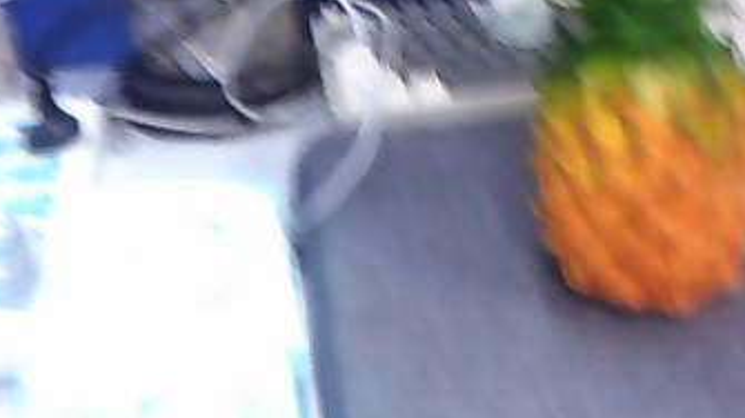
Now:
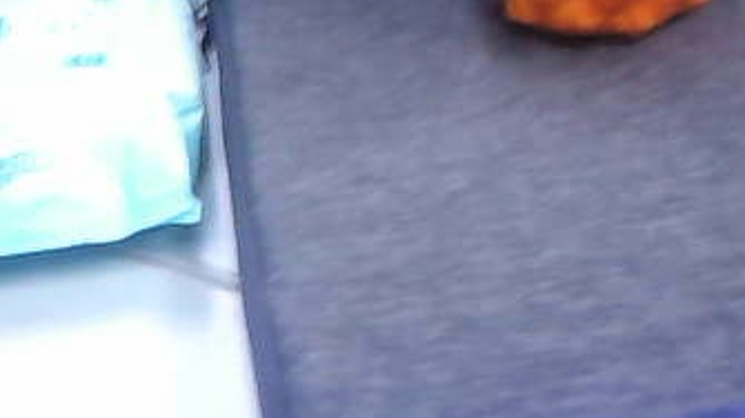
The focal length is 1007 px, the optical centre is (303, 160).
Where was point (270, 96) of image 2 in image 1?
[360, 341]
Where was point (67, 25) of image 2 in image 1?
[192, 263]
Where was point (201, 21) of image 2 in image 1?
[295, 249]
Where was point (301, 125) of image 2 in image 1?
[389, 374]
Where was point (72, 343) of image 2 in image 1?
out of view
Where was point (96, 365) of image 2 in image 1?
out of view
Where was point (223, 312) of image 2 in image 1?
out of view
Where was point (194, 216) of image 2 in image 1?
out of view
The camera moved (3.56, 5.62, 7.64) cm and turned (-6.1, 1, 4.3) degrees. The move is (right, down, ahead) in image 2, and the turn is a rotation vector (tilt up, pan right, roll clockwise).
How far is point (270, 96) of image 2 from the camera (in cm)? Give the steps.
Same point in image 1: (360, 341)
Lens distortion: small
With the camera's turn undone = (360, 341) rotated by (6.1, -1, -4.3) degrees = (351, 228)
Shift in y = 228 - 96 = 132 px
Pixels from centre = 228 - 160 = 68 px
Depth = (focal length * move down - pixels from centre * move ahead) / shift = (1007 * 5.62 - 68 * 7.64) / 132 = (5659.34 - 519.52) / 132 = 5139.82 / 132 = 38.9 cm
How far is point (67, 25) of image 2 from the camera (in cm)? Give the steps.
Same point in image 1: (192, 263)
Lens distortion: small
With the camera's turn undone = (192, 263) rotated by (6.1, -1, -4.3) degrees = (179, 164)
Shift in y = 164 - 25 = 139 px
Pixels from centre = 164 - 160 = 4 px
Depth = (focal length * move down - pixels from centre * move ahead) / shift = (1007 * 5.62 - 4 * 7.64) / 139 = (5659.34 - 30.56) / 139 = 5628.78 / 139 = 40.5 cm
